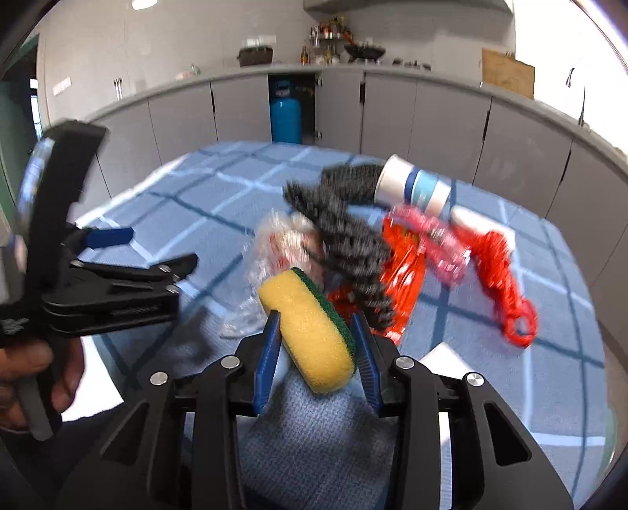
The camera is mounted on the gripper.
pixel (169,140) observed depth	116.6 cm.
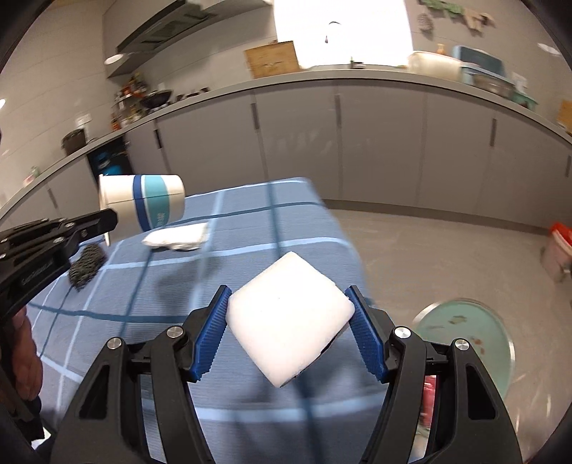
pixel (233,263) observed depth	28.0 cm.
